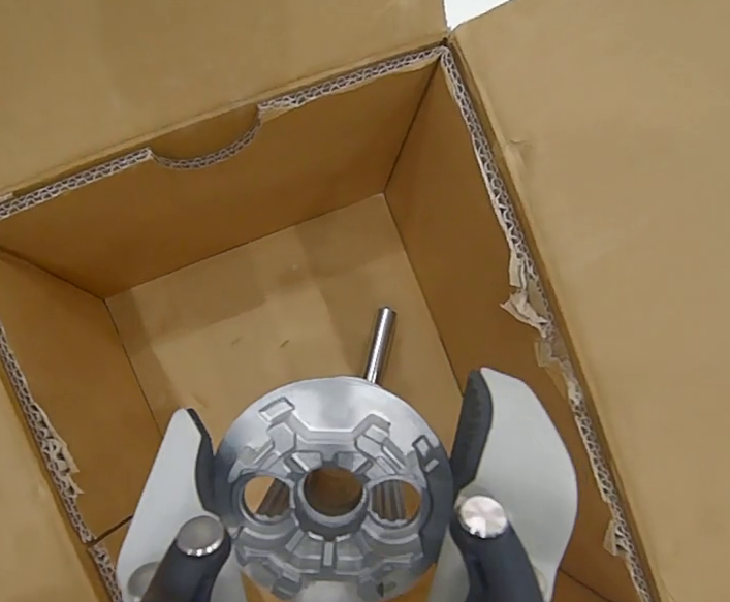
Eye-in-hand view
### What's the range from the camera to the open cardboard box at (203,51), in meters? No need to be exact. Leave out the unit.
0.21

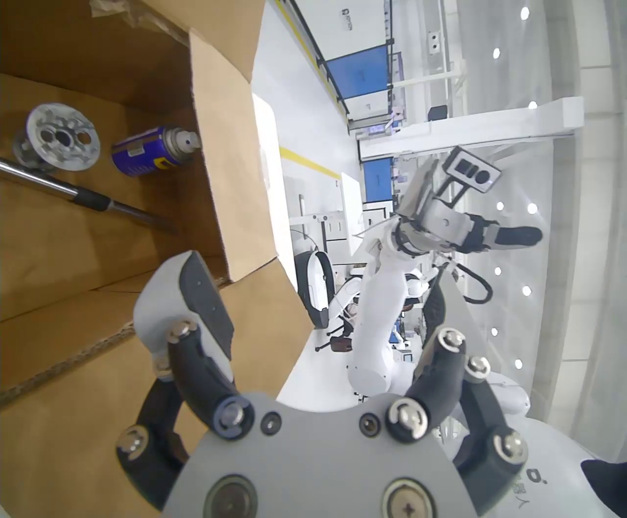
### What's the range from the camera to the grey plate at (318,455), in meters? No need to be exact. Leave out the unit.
0.05

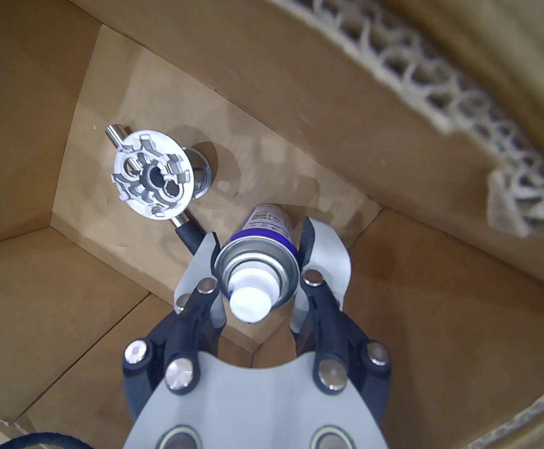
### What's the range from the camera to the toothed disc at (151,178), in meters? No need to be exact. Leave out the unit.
0.13

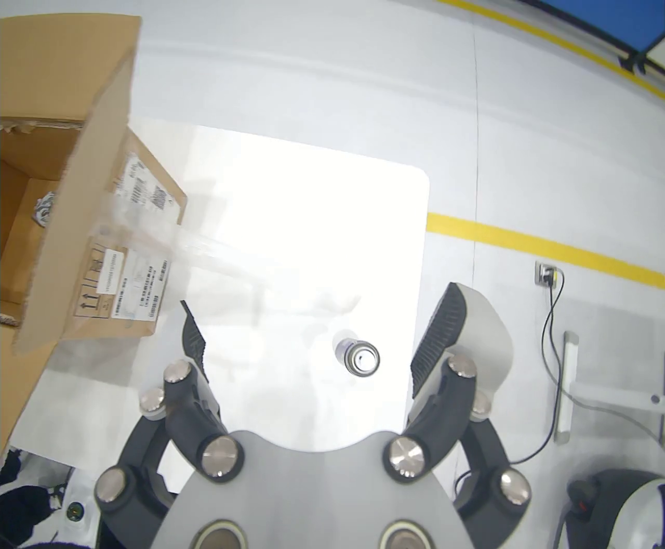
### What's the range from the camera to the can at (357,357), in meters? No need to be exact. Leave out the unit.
0.30

